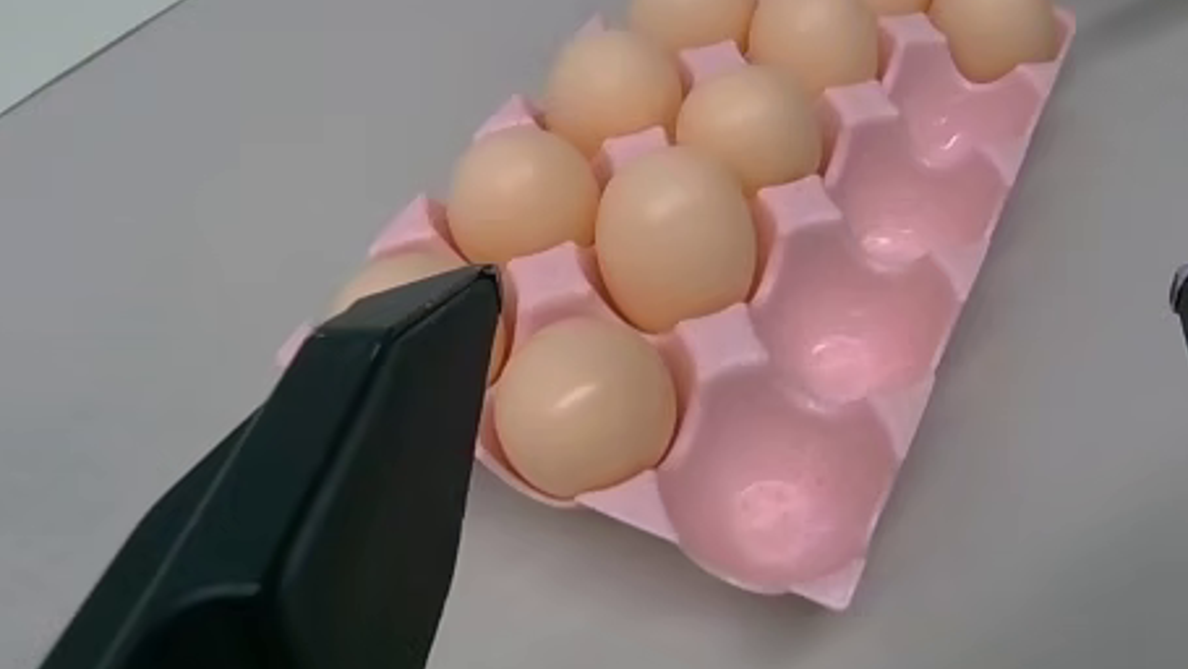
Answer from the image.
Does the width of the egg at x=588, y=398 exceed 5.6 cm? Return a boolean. false
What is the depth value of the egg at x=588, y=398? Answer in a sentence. Relative to the camera, the egg at x=588, y=398 sits at a depth of 202 mm.
